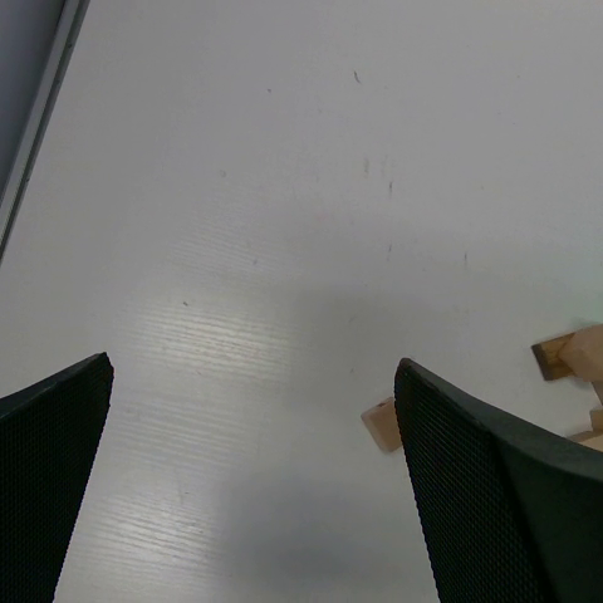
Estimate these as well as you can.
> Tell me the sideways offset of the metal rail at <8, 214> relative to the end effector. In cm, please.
left by 22cm
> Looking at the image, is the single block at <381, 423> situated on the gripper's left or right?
right
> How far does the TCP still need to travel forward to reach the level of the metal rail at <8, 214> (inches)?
9in
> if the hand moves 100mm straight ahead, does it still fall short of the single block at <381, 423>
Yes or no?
no
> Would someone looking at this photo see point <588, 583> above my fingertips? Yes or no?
no
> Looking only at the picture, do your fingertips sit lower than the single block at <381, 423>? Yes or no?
no
